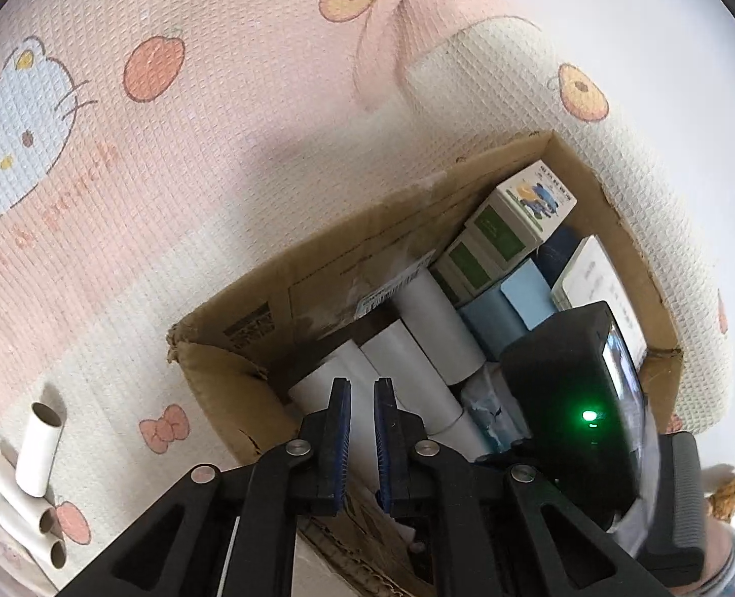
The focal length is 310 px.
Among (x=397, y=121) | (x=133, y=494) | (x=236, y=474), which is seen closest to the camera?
(x=236, y=474)

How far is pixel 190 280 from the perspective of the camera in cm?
26.7

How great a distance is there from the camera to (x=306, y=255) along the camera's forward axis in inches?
4.39

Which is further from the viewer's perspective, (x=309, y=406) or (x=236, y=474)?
(x=309, y=406)

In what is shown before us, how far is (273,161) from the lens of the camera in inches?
12.36

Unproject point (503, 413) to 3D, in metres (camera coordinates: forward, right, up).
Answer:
(0.222, 0.111, -0.092)

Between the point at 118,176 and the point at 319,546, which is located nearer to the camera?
the point at 319,546

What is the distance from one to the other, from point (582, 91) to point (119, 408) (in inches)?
19.71

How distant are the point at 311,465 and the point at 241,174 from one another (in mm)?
313

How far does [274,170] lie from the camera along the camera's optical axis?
316mm

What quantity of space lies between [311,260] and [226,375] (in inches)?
2.21

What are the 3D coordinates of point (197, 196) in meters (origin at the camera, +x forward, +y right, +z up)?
(0.280, -0.178, 0.108)

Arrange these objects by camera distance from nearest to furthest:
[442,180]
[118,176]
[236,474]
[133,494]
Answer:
[236,474] → [442,180] → [133,494] → [118,176]

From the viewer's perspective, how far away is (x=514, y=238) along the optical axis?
0.615ft

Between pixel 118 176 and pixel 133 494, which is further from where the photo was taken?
pixel 118 176

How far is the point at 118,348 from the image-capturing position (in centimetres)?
22.6

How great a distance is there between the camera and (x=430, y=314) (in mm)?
253

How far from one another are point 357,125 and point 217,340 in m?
0.332

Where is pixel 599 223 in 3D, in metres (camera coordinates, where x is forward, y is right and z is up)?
(0.201, 0.193, 0.065)

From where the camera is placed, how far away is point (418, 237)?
17.5 centimetres

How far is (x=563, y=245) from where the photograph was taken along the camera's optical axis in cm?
20.9

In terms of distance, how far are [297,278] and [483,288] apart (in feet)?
0.544

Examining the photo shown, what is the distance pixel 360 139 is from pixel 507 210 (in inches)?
9.32
